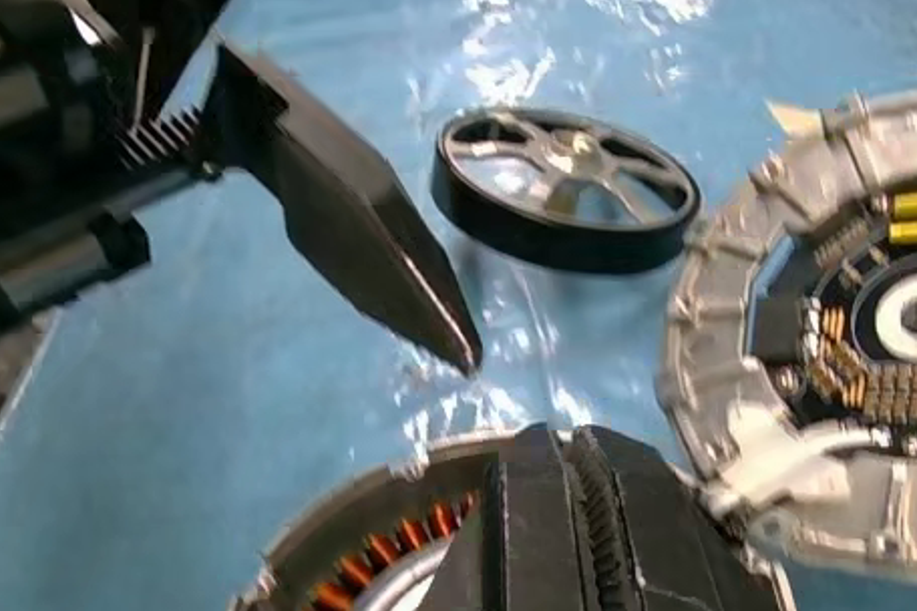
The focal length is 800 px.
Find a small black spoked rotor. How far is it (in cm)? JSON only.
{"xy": [564, 189], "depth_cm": 23.7}
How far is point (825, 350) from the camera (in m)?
0.138
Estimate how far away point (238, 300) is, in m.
0.264
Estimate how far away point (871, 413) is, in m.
0.128
